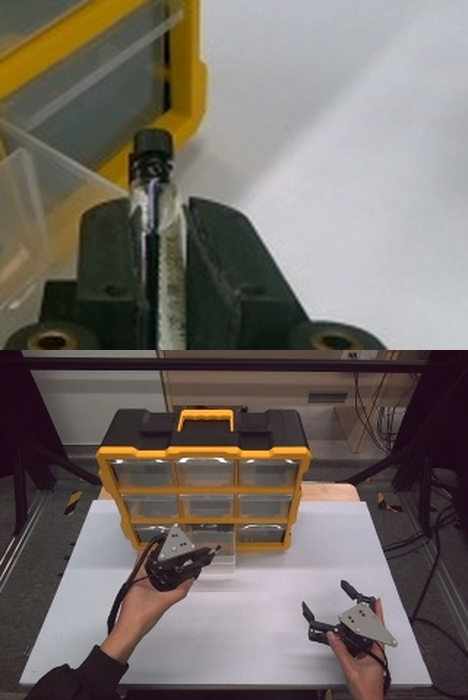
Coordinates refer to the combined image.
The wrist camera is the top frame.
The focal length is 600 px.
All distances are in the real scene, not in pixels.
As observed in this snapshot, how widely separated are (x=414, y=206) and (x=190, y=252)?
0.27 metres

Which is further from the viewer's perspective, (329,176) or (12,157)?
(329,176)

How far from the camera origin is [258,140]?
376 mm

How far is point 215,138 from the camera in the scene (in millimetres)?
376

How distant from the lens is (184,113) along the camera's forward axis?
1.151ft

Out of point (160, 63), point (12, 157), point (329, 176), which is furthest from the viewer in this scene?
point (329, 176)

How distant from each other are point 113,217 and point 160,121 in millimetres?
249

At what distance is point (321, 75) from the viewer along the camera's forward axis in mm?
426

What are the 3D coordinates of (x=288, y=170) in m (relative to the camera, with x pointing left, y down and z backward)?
(-0.029, -0.002, -0.359)

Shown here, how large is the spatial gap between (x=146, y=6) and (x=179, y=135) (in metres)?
0.09

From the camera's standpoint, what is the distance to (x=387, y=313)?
0.970ft

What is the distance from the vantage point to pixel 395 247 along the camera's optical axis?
32.3 centimetres

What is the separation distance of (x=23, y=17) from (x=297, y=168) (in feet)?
0.62

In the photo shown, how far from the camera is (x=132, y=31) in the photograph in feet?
0.90

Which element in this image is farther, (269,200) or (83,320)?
(269,200)

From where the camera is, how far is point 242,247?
9.4 centimetres

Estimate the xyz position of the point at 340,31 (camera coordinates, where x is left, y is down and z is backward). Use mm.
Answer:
(-73, -103, -464)

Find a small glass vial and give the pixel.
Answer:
[154,263]
